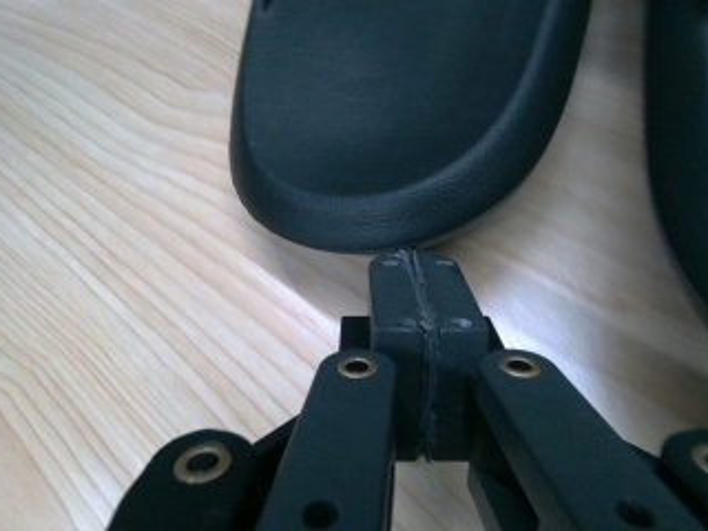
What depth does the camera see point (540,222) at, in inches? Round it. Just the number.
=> 5
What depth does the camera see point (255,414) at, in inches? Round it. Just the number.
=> 5
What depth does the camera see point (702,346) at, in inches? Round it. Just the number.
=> 4
